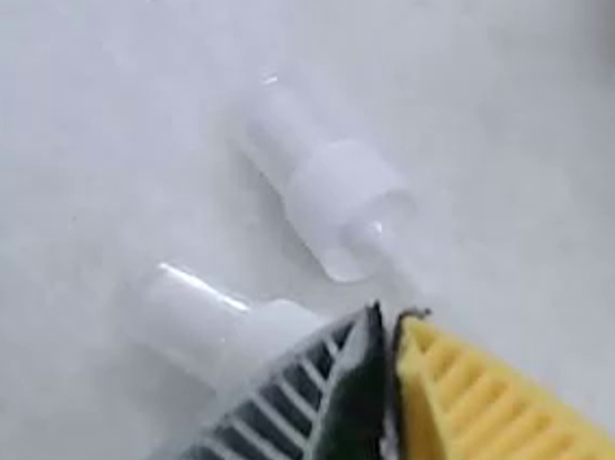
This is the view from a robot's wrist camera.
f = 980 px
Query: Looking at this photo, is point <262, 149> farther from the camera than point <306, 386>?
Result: Yes
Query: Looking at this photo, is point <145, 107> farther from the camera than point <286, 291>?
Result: Yes
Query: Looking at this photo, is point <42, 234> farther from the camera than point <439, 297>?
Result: Yes
